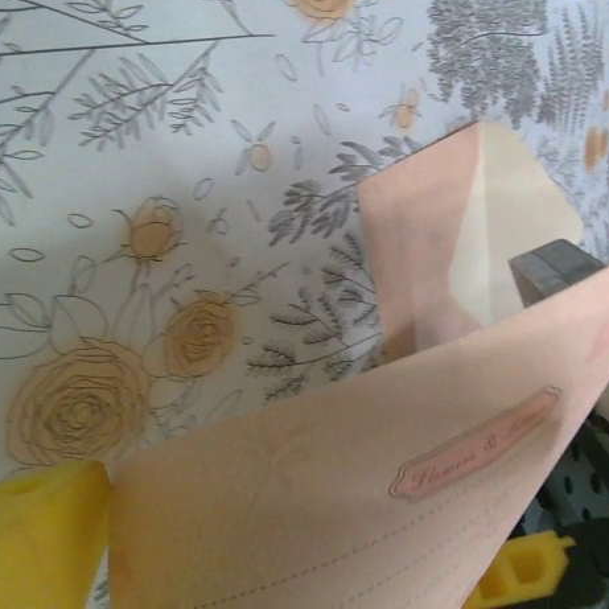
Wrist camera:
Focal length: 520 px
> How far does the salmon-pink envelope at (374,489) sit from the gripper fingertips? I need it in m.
0.008 m from the fingertips.
